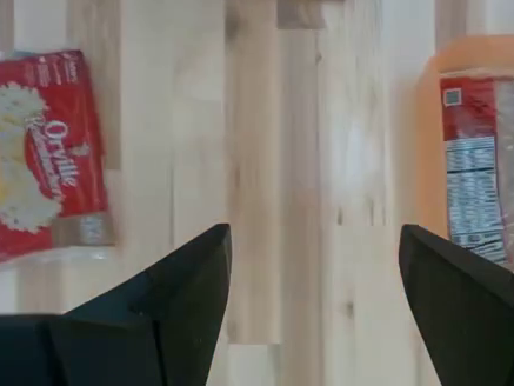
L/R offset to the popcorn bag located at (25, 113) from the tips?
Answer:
The TCP must translate sideways to align with the popcorn bag located at (25, 113), by 210 millimetres left.
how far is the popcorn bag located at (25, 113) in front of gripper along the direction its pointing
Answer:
Projected onto the approach axis, the distance from the fingertips to the popcorn bag located at (25, 113) comes to 196 millimetres.
